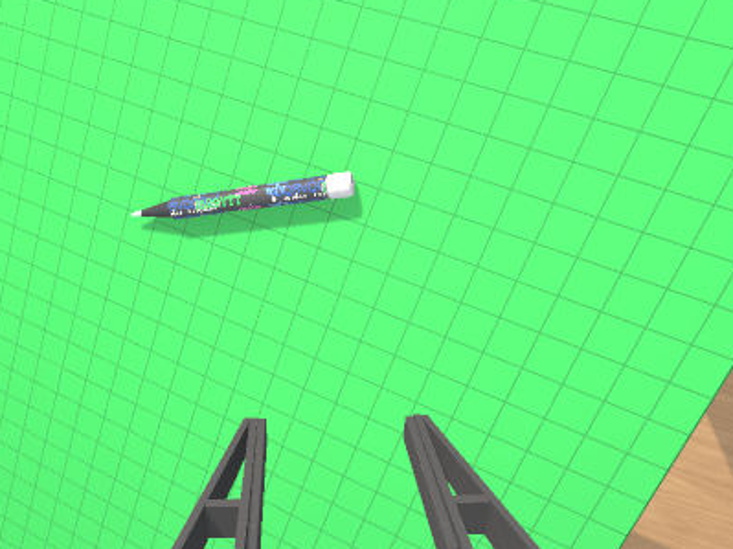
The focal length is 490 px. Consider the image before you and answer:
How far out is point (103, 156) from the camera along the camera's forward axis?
9.21 inches

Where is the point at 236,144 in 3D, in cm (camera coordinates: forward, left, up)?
(22.4, 6.2, 6.1)

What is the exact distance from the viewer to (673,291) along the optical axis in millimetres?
209

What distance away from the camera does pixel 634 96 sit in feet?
0.664

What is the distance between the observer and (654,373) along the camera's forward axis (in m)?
0.213

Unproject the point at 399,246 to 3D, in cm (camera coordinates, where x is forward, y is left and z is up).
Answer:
(22.0, -1.3, 1.2)

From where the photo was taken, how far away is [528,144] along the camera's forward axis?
20.9cm

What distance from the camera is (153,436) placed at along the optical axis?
0.250 m

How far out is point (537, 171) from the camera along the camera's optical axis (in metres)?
0.210

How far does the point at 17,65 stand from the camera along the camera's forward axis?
0.769 feet

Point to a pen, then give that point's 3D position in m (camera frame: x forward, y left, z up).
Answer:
(254,197), at (0.215, 0.051, 0.034)

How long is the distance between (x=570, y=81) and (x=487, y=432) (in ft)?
0.481
